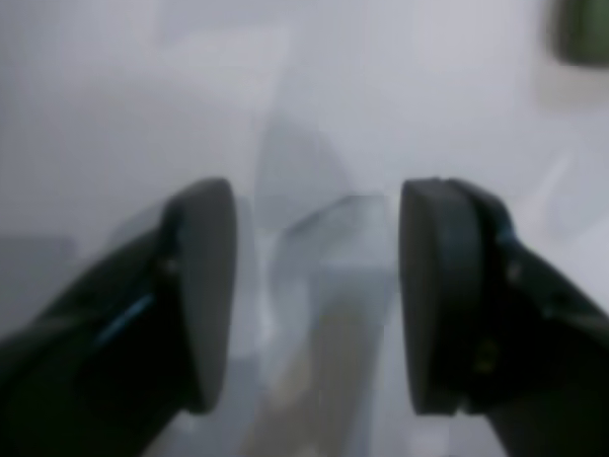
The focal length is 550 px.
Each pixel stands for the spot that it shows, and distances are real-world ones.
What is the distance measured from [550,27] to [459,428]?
0.311 ft

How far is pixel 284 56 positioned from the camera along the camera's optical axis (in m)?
0.116

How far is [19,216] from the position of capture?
0.118 metres

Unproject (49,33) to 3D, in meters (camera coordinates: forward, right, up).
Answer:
(0.112, -0.050, 0.039)

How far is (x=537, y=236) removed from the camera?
124mm

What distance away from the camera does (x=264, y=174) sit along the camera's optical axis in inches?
4.71

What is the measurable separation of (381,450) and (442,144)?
0.074 meters

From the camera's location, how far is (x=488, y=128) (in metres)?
0.120

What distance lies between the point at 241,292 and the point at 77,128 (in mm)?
48

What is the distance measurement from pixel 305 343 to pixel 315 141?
0.151 feet

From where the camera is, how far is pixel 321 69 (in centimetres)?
11.7

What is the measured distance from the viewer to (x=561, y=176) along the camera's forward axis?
0.402 ft

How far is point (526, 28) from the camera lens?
0.117m

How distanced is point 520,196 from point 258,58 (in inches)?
2.55

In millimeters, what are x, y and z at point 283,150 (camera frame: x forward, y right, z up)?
(119, -4, 17)

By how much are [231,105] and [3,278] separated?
2.40 inches

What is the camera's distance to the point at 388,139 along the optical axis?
120mm

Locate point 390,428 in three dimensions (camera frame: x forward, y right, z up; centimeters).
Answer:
(13.1, 2.1, -4.8)
